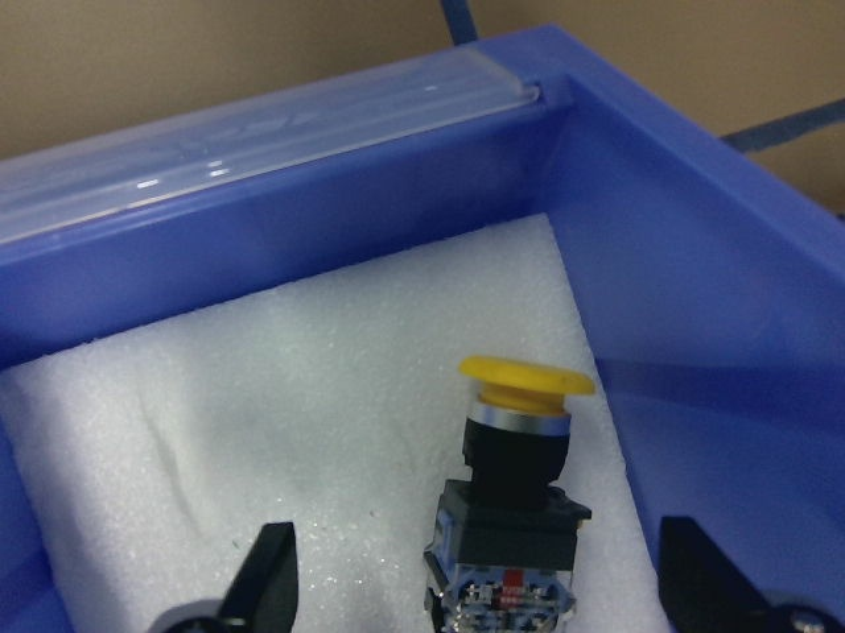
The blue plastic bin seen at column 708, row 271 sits 13.1 centimeters from the camera.
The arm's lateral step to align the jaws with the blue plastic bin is 4.8 centimeters right.
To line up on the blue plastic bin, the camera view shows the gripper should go up.
